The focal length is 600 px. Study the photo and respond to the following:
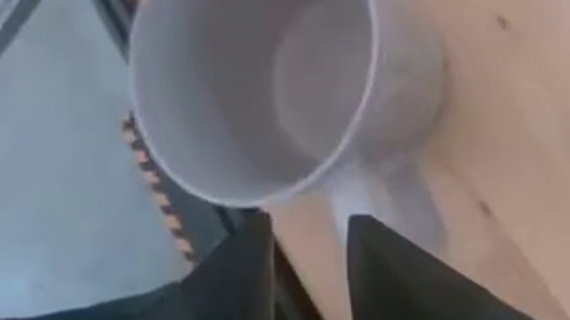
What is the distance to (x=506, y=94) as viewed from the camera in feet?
0.816

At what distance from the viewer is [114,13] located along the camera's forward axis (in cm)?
37.1

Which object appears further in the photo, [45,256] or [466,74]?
[45,256]

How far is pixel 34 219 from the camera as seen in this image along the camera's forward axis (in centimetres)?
173.4

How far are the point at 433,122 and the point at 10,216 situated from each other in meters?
1.787

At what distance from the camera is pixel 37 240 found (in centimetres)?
172.4

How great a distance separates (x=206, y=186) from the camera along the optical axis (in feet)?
0.717

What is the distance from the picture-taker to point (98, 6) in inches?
14.95

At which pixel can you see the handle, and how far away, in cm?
(381,194), 27.9 cm

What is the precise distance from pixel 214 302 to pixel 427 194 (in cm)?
21.0

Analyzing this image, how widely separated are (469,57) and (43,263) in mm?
1684

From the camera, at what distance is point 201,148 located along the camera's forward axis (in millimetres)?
237

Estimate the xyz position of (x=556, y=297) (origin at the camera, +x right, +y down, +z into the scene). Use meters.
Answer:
(0.106, 0.053, 0.239)

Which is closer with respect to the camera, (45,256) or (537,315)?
(537,315)

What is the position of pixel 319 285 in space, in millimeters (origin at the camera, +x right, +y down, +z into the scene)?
(16, 61, 298)

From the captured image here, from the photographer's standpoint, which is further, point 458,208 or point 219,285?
point 458,208

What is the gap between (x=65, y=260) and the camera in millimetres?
1655

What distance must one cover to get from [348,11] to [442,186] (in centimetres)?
9.4
